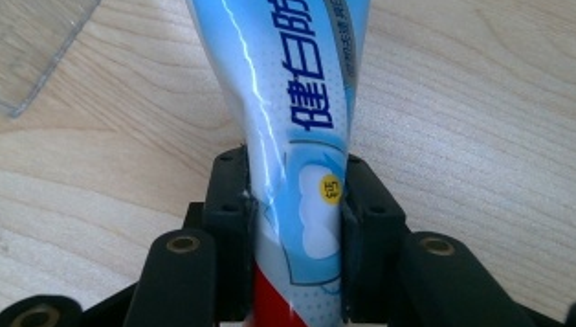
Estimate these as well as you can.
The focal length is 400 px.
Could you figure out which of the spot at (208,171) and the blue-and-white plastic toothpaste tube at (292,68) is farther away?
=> Probably the spot at (208,171).
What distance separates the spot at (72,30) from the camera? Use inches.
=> Estimated at 5.6in.
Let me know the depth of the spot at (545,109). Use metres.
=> Its depth is about 0.140m.
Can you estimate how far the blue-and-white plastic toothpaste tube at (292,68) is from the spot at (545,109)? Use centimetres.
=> About 10.1cm.
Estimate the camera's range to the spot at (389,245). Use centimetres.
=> Maybe 7.8cm.
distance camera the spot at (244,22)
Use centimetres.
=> Estimated at 8.3cm.
